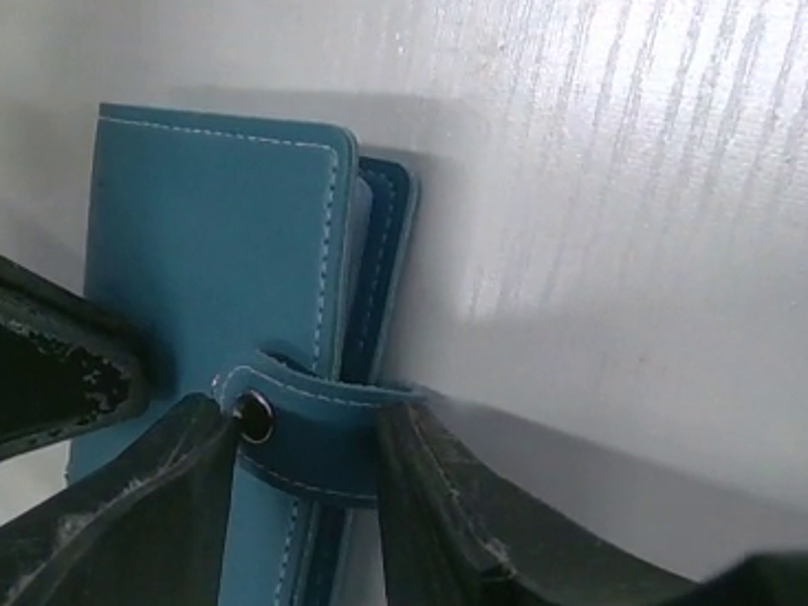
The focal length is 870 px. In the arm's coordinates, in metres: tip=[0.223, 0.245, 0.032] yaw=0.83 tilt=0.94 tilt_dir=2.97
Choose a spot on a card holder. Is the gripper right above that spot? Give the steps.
Card holder: pixel (245, 236)
Spot straight below the gripper: (301, 414)
Offset right in the picture ≈ -0.016 m
Offset up in the picture ≈ 0.030 m
Picture right, in the arm's axes = (cos(yaw), sin(yaw)) = (cos(0.83), sin(0.83)) = (0.675, 0.738)
Picture up, in the arm's axes = (-sin(yaw), cos(yaw)) = (-0.738, 0.675)
Move = offset right · picture right + offset up · picture up = -0.016 · (0.675, 0.738) + 0.030 · (-0.738, 0.675) = (-0.033, 0.008) m
Target = tip + move = (0.223, 0.245) + (-0.033, 0.008) = (0.190, 0.253) m
Length of the move = √((-0.033)² + 0.008²) = 0.034 m
Lined up (within 0.02 m)? 0.034 ≥ 0.02, so no
